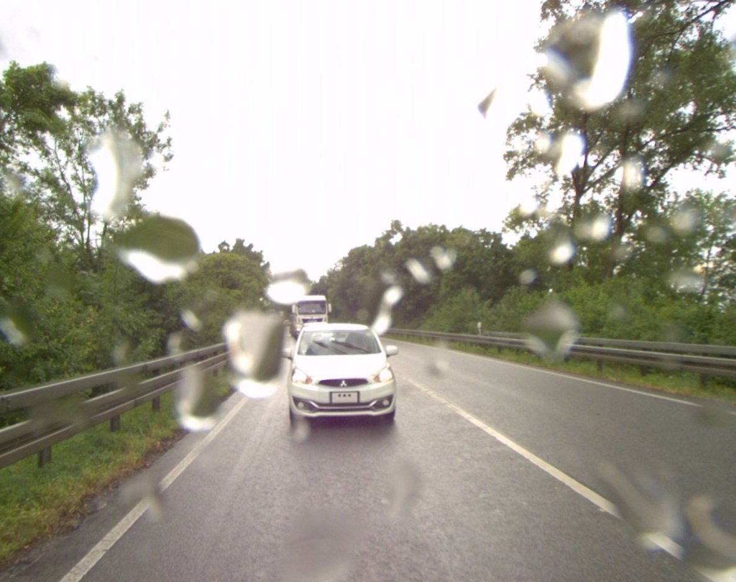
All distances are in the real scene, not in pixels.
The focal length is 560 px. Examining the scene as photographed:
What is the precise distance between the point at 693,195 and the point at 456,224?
18.0 meters

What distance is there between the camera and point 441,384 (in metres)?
14.0

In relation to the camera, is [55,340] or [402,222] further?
[402,222]

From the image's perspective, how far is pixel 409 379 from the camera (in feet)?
50.3

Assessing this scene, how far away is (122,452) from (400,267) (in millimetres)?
45047

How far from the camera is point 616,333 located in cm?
1822

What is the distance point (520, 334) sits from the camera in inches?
916

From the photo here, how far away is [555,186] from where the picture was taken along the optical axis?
43.1m

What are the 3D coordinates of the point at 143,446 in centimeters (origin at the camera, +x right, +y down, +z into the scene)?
(-301, 206, 708)

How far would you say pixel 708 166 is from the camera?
127 ft

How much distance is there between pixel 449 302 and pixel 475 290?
8.27 ft

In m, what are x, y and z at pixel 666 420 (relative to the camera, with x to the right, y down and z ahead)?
(4.39, 1.96, 8.77)

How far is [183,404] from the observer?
9861 mm

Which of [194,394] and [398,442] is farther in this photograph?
[194,394]

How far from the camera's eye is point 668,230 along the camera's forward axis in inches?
1597

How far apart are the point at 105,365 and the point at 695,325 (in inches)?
598

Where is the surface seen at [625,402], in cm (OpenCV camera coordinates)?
(469, 209, 1079)

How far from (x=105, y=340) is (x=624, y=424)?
9394mm

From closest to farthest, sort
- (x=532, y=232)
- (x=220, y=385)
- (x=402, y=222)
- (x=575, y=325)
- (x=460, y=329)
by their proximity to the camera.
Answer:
(x=220, y=385) → (x=575, y=325) → (x=460, y=329) → (x=532, y=232) → (x=402, y=222)

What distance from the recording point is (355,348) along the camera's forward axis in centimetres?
1017

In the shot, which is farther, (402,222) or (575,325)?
(402,222)

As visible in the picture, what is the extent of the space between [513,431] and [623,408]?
2970mm

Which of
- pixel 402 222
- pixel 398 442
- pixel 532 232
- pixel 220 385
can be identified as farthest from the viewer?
pixel 402 222
